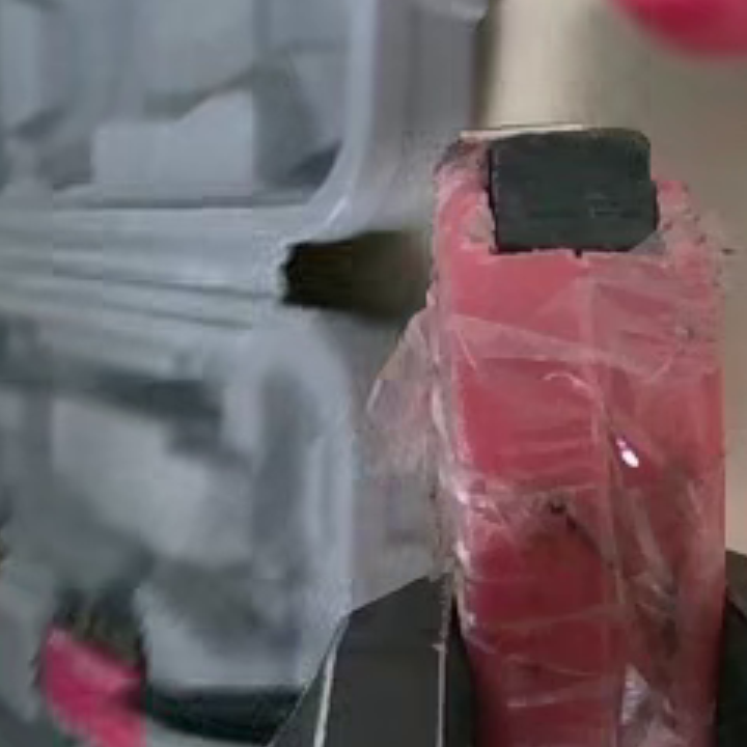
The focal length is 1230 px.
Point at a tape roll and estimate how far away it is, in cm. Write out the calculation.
Pixel: (564, 406)
Opposite edges: (437, 507), (723, 507)
Size in the image = 723 - 437 = 286 px
Actual size ≈ 1.8 cm
Distance = focal length × actual size / size in the image = 1230 × 1.8 / 286 = 7.7 cm
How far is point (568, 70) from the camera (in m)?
0.15
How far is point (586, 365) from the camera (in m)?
0.08
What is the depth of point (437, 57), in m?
0.14
